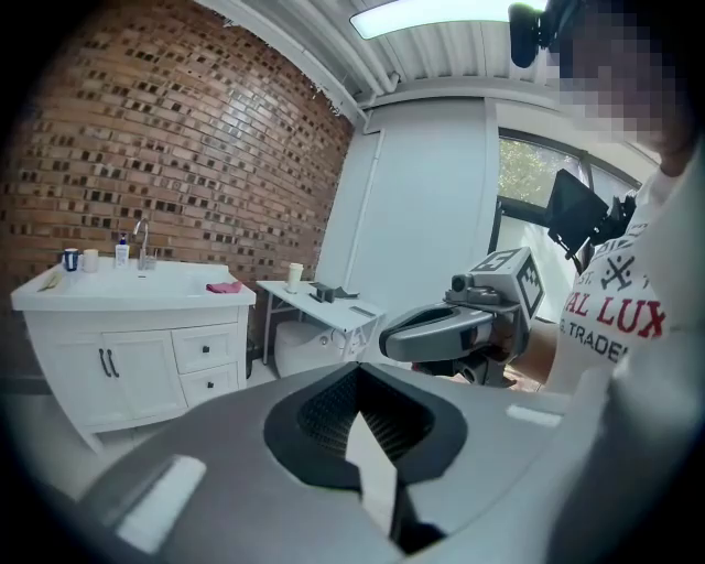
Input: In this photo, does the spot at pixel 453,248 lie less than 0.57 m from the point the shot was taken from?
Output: No
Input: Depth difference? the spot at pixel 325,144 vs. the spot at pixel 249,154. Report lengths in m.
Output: 0.57
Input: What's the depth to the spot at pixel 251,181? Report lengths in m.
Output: 1.02
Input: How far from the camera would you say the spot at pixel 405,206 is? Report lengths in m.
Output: 1.41
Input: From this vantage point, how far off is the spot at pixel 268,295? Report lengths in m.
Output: 1.40
